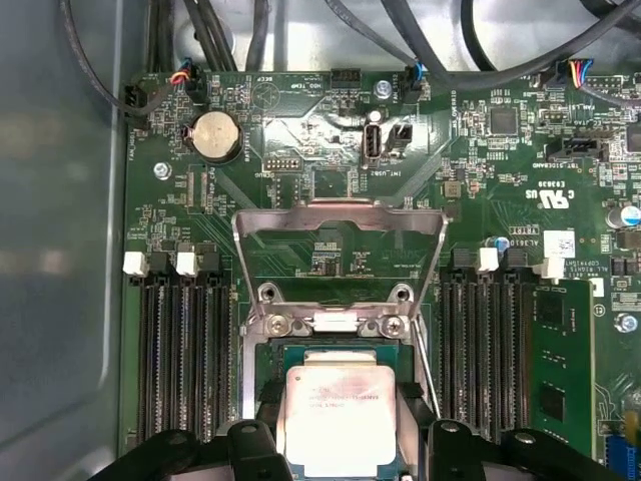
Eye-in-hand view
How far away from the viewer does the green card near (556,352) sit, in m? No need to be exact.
0.14 m

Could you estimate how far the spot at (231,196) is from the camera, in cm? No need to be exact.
17 cm

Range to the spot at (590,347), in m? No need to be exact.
0.13 m

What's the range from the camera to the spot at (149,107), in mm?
156 mm

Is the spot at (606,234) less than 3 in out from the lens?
no

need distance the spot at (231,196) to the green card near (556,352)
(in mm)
139 mm

